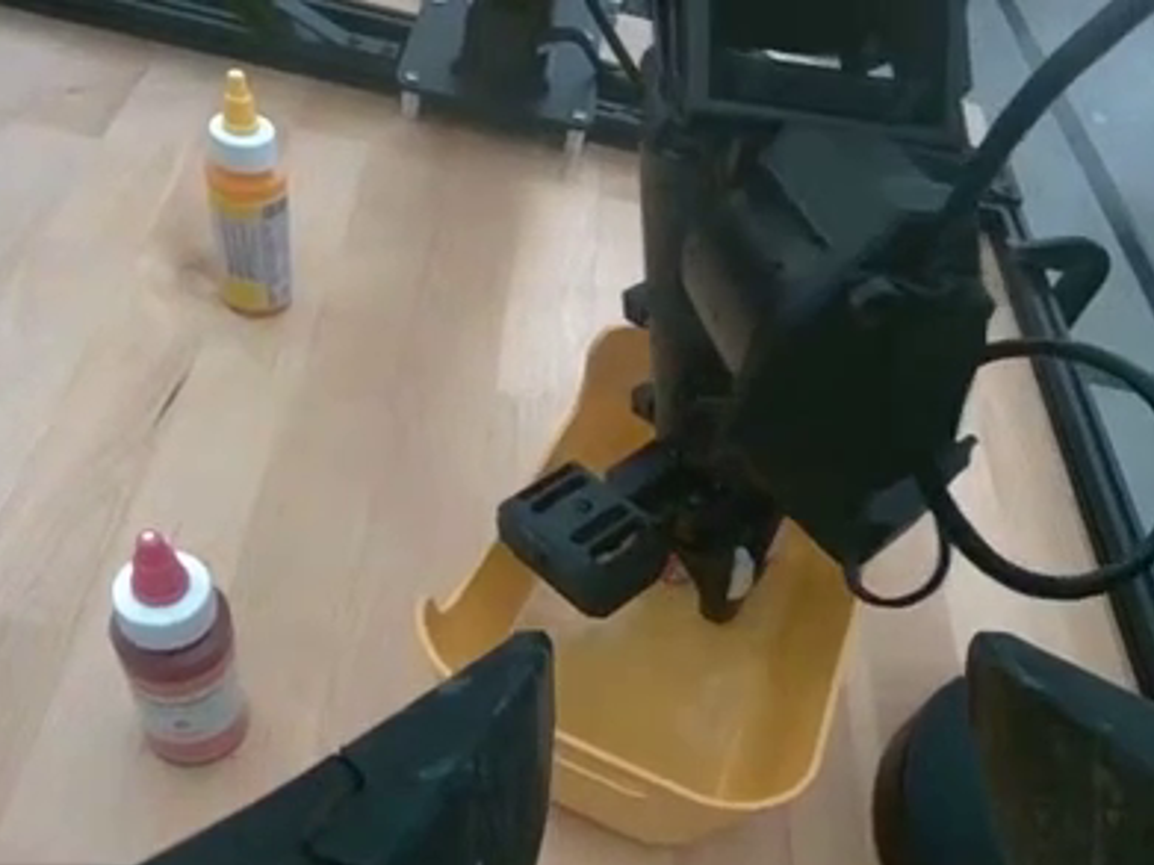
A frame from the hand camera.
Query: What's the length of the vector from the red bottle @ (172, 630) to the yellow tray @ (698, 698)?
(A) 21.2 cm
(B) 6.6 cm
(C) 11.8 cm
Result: A
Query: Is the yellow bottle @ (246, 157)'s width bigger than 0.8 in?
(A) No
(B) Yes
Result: B
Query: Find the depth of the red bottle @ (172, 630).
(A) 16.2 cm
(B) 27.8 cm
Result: B
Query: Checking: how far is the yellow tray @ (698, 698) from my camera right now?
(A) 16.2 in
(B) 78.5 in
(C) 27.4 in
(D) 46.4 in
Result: A
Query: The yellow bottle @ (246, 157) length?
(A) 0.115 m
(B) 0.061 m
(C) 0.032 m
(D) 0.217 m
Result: A
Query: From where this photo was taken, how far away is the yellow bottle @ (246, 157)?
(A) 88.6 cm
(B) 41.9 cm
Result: B
